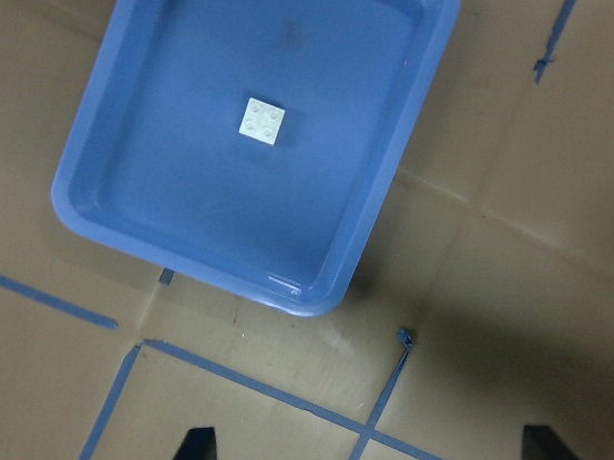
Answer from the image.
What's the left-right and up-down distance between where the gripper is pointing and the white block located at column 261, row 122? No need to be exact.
I'd say 0.08 m to the left and 0.14 m up.
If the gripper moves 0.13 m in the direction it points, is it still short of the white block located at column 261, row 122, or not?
Yes.
